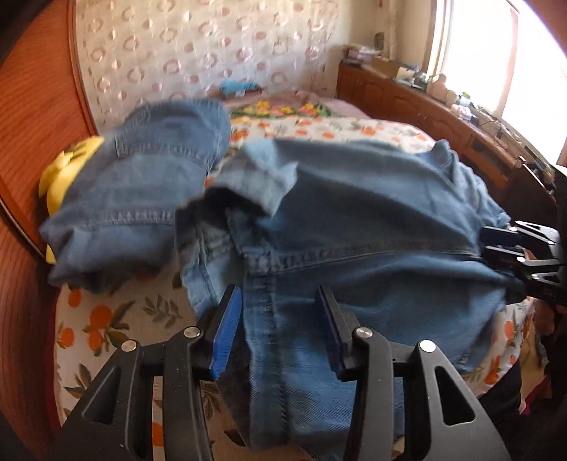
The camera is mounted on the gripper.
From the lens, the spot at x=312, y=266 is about 13.1 centimeters away.
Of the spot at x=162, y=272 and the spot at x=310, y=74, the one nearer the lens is the spot at x=162, y=272.
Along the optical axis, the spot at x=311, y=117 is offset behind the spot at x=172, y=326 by 22.5 centimeters.
